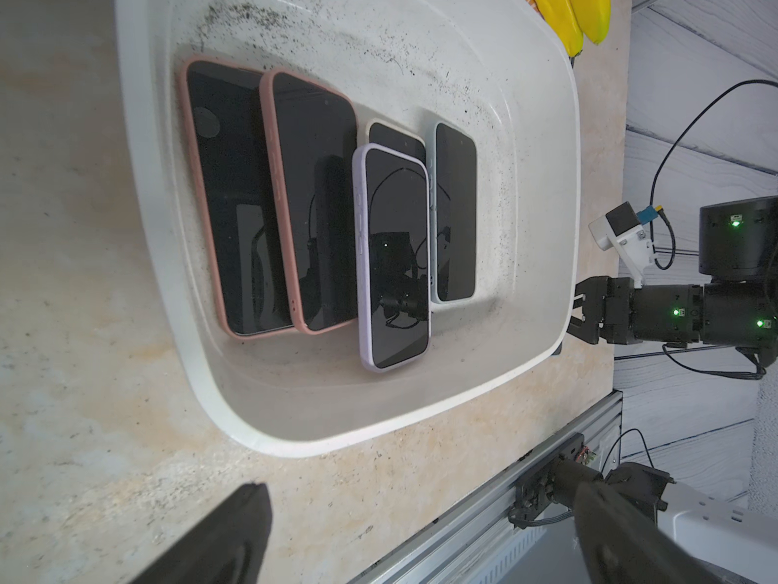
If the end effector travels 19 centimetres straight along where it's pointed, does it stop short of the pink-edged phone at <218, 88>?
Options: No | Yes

No

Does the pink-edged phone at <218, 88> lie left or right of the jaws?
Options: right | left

left

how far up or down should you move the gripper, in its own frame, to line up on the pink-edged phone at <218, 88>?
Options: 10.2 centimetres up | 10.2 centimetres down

10.2 centimetres up

